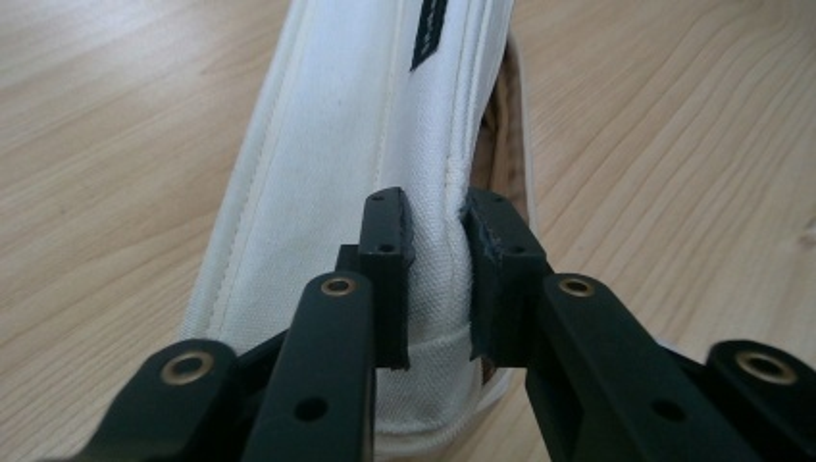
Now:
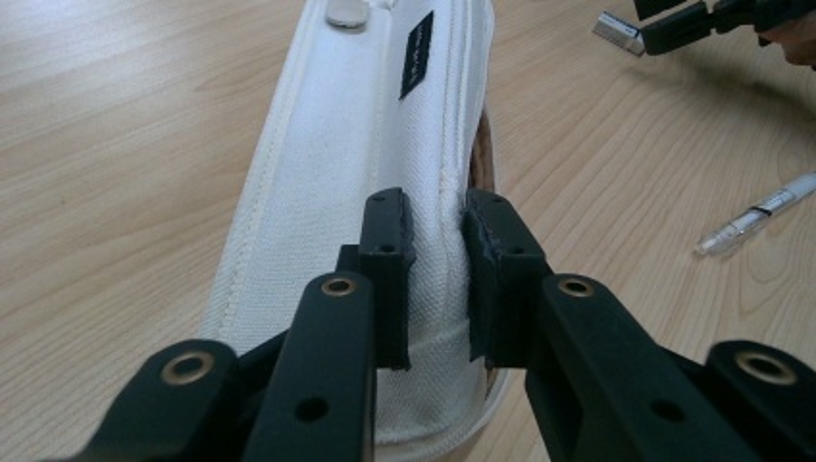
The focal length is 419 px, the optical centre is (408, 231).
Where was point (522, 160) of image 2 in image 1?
[580, 133]
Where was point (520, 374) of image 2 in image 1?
hidden
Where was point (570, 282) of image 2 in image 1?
on the gripper
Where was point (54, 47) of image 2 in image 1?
[51, 35]
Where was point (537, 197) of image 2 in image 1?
[599, 177]
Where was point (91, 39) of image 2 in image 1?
[89, 23]
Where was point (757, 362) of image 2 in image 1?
on the gripper
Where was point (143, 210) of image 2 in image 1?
[147, 217]
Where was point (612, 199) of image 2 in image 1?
[693, 175]
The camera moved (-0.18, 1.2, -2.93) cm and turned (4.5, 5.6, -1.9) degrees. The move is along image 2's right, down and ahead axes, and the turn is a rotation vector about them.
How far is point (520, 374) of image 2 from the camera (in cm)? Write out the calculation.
Match in image 1: hidden, so can't triangulate
Depth ~ 17.5 cm
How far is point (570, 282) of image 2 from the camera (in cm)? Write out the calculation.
Match in image 1: it moves with the camera, so can't triangulate
Depth ~ 7.7 cm
